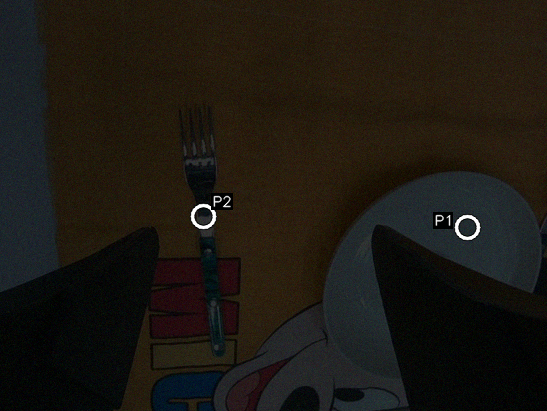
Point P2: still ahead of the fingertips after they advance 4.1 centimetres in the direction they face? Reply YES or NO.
YES
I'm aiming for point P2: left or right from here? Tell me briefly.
Should be left.
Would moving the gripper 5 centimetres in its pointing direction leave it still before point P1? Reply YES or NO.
YES
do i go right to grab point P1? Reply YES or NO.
YES
